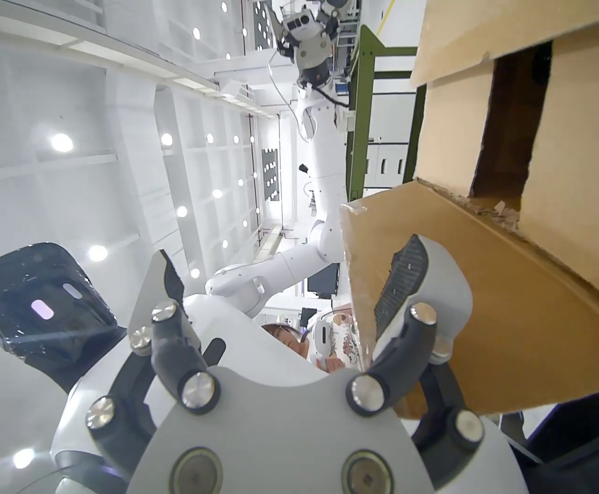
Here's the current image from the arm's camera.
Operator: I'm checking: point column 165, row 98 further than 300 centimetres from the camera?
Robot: yes
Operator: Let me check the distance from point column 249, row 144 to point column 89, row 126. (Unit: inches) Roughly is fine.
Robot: 180
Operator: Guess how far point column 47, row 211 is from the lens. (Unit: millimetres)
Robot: 2936
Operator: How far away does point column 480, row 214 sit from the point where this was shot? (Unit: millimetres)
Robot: 189
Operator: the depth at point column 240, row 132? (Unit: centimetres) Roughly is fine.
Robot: 696
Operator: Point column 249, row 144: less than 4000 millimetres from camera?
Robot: no
